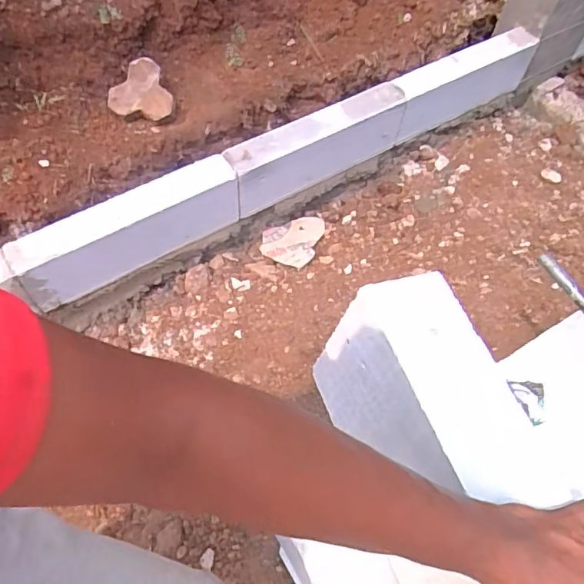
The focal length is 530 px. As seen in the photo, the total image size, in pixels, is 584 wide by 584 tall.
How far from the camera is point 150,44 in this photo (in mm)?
1550

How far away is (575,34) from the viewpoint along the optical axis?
5.597ft

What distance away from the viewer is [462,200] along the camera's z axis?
165.2 centimetres

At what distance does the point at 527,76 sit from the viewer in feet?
5.75

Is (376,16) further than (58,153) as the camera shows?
Yes

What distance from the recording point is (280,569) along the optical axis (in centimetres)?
90.0

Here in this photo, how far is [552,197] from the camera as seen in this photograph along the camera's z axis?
5.435 feet

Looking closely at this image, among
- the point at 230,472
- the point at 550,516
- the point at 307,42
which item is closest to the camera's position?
the point at 230,472

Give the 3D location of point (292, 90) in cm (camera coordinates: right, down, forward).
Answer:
(0.1, -63.4, 167.0)

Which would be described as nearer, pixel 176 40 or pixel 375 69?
pixel 176 40

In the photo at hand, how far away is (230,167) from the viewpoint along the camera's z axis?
4.401ft

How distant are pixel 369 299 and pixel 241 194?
0.94 meters

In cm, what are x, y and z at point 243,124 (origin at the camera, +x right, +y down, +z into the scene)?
(-14.8, -51.1, 161.5)

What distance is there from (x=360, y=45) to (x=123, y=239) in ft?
3.14

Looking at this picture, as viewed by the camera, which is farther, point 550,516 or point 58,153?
point 58,153

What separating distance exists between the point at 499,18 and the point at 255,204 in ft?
3.31

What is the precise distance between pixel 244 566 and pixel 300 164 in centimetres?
99.7

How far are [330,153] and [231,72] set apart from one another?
43.9 cm

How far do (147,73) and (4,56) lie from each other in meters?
0.39

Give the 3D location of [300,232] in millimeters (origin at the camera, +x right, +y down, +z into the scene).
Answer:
(24, -175, 1563)

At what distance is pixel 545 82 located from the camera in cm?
181.2

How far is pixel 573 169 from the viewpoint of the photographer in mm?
1704

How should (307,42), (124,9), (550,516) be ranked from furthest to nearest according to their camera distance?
(307,42)
(124,9)
(550,516)
